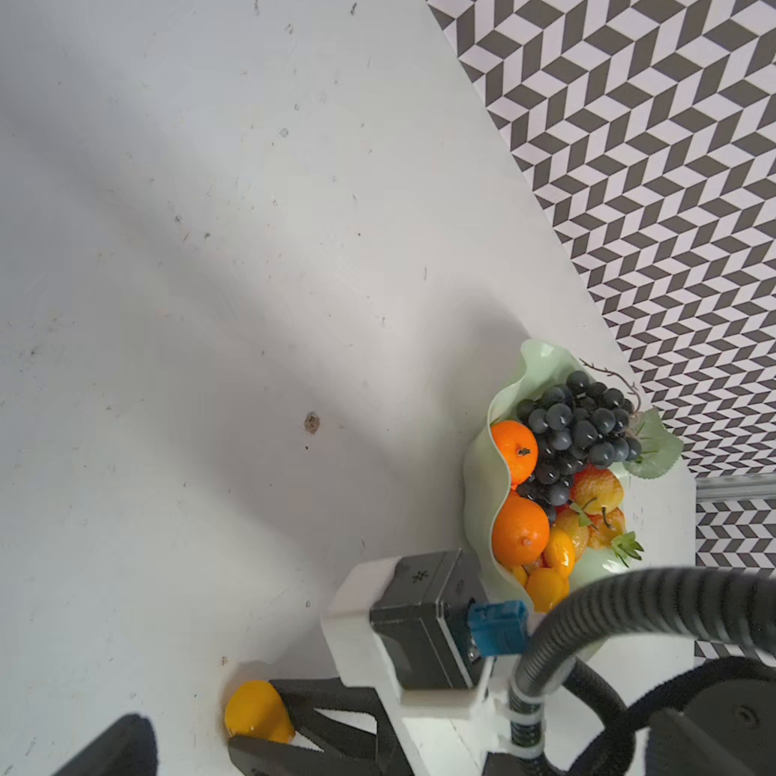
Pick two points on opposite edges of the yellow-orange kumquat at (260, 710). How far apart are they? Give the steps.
Physical span ~ 2.9 cm
Opposite edges: (225, 707), (288, 713)
Span in the image = sqrt((288 - 225)**2 + (713 - 707)**2) = 63 px
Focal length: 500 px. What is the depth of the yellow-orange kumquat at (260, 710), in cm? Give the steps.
Distance = focal length * physical span / span in the image = 500 * 2.9 / 63 = 23.0 cm
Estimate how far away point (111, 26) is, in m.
0.23
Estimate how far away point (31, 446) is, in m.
0.19
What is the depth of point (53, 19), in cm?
21.2
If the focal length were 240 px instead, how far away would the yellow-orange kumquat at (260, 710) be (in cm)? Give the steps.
Distance = focal length * physical span / span in the image = 240 * 2.9 / 63 = 11.0 cm
